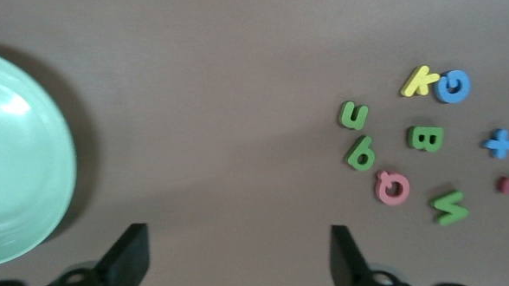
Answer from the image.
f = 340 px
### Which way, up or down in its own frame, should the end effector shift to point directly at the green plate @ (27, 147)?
up

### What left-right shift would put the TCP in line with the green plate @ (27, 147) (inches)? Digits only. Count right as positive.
-8.0

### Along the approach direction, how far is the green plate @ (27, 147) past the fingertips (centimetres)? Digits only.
14.4

